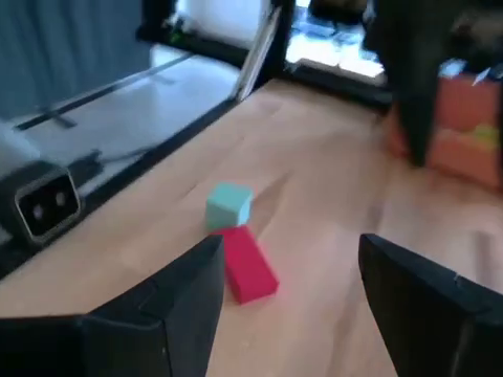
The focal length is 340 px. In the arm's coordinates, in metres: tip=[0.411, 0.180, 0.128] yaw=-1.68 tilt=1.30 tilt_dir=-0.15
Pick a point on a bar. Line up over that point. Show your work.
Bar: at (249, 266)
Where the gripper would land: below the image
Offset right in the image ≈ -0.006 m
Offset up in the image ≈ 0.091 m
Image right, in the arm's axes = (cos(yaw), sin(yaw)) = (cos(-1.68), sin(-1.68)) = (-0.109, -0.994)
Image up, in the arm's axes = (-sin(yaw), cos(yaw)) = (0.994, -0.109)
Move = offset right · image right + offset up · image up = -0.006 · (-0.109, -0.994) + 0.091 · (0.994, -0.109) = (0.091, -0.004) m
Target = tip + move = (0.411, 0.180) + (0.091, -0.004) = (0.502, 0.176) m
Distance to move = √(0.091² + (-0.004)²) = 0.091 m
Lined up before the move (within 0.02 m)? 0.091 ≥ 0.02, so no
